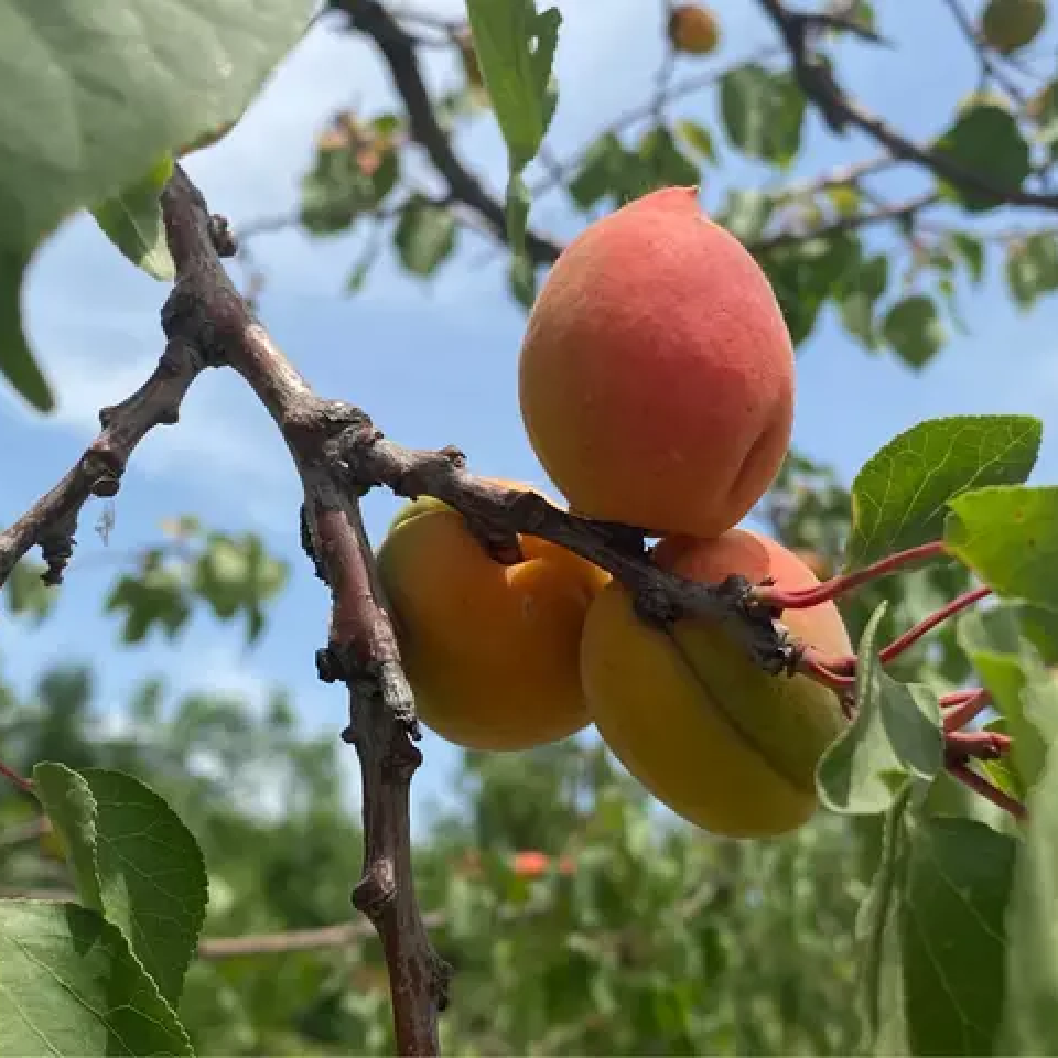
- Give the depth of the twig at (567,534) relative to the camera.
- 0.303 m
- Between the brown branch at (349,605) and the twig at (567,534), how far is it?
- 0.033 m
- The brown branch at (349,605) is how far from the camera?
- 0.299 m
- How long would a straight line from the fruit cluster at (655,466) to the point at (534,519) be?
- 0.021 m
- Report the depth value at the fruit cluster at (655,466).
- 0.293 m
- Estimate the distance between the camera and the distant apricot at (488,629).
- 0.321 m
